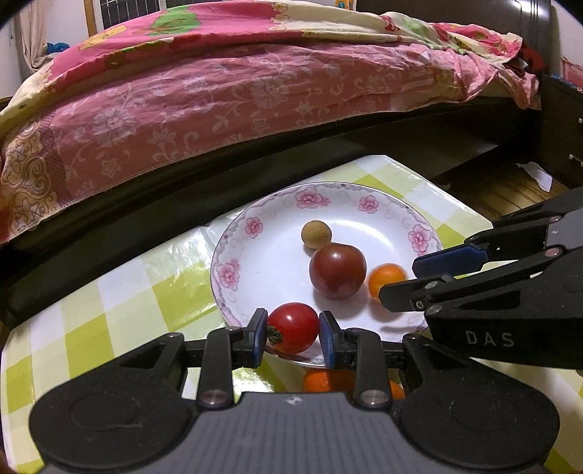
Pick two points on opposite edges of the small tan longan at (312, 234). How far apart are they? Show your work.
Real span ≈ 2.6 cm
Edges: (302, 241), (328, 226)
Span in pixels = √((328 - 302)² + (241 - 226)²) = 30 px
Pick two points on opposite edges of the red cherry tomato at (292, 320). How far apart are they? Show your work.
Real span ≈ 3.0 cm
Edges: (290, 302), (296, 354)
Span in pixels = √((296 - 290)² + (354 - 302)²) = 52 px
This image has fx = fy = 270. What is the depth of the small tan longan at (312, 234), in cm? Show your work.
Depth = focal length × real span / span in pixels = 270 × 2.6 / 30 = 23.4 cm
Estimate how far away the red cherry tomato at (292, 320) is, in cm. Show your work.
Depth = focal length × real span / span in pixels = 270 × 3.0 / 52 = 15.6 cm
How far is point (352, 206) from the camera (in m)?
0.26
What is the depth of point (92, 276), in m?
0.23
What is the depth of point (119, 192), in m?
0.23
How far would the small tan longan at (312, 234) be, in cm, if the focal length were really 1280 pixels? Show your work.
Depth = focal length × real span / span in pixels = 1280 × 2.6 / 30 = 110.9 cm
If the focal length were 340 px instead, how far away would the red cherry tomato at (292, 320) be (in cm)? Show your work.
Depth = focal length × real span / span in pixels = 340 × 3.0 / 52 = 19.6 cm
